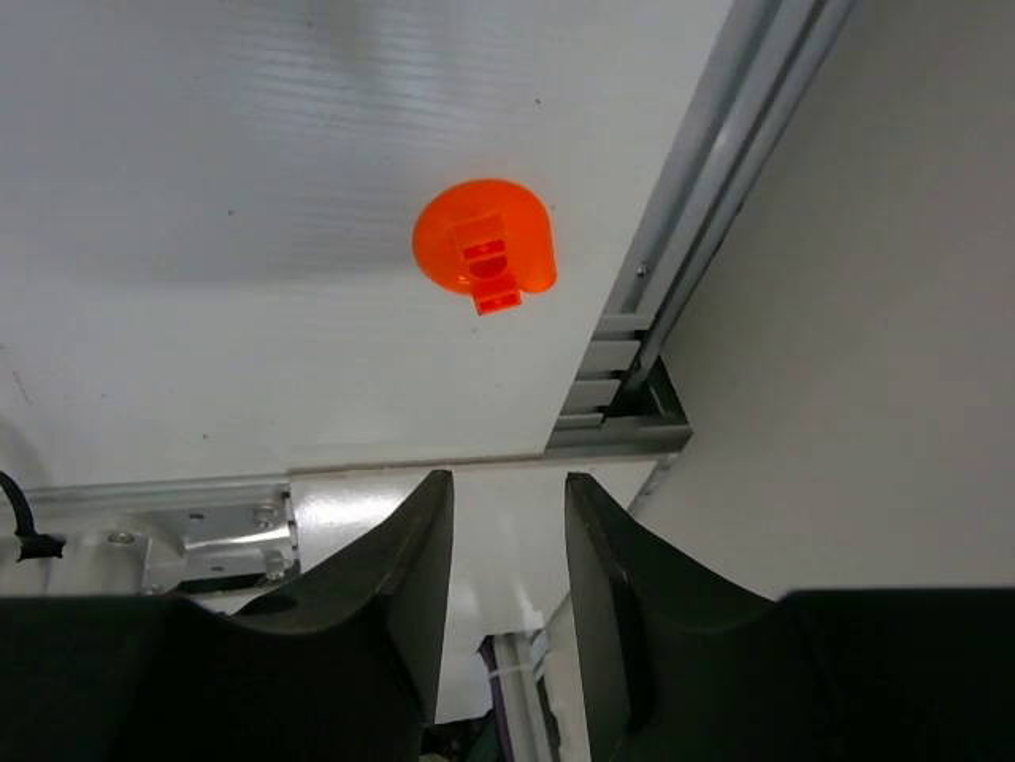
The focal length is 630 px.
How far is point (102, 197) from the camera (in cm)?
17.3
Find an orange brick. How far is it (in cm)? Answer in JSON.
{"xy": [489, 270], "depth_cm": 20.8}
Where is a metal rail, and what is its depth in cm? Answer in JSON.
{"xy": [698, 208], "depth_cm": 24.1}
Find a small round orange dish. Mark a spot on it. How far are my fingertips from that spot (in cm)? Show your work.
Where the fingertips would meet: at (507, 479), depth ≈ 14.9 cm
Small round orange dish: at (446, 237), depth ≈ 20.2 cm
Ahead = object depth - fingertip depth = 20.2 - 14.9 = 5.3 cm
Right of the fingertips ≈ -2.1 cm
Down from the fingertips ≈ -7.1 cm
Straight-line distance = √(ahead² + right² + down²) = √(5.3² + (-2.1)² + (-7.1)²) = 9.1 cm
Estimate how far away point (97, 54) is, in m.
0.145
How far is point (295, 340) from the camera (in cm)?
23.2
